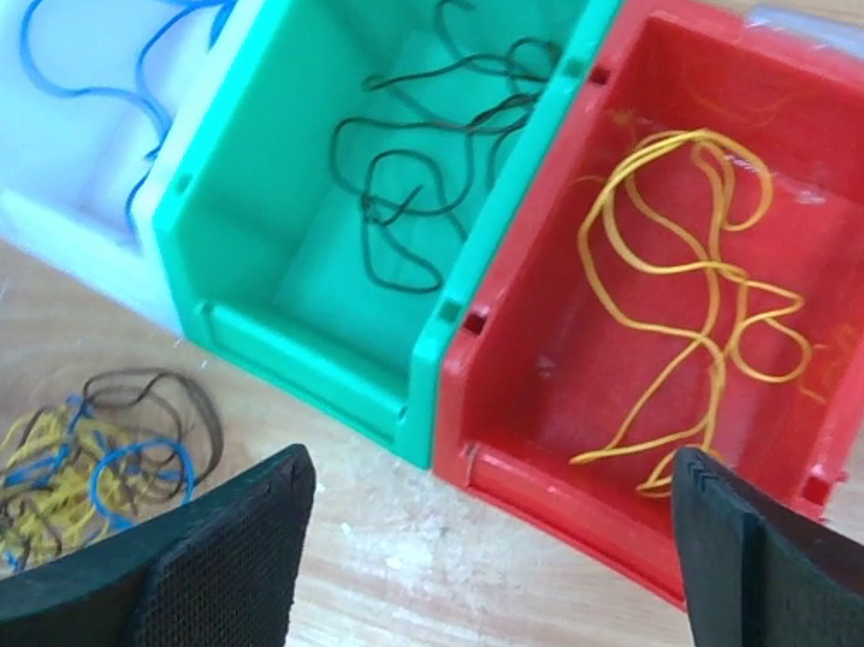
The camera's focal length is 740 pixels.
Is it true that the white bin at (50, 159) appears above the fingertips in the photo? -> yes
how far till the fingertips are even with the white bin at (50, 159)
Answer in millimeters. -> 210 mm
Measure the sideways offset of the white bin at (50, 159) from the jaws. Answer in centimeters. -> 21.3 cm to the left
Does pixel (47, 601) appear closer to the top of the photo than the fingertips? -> no
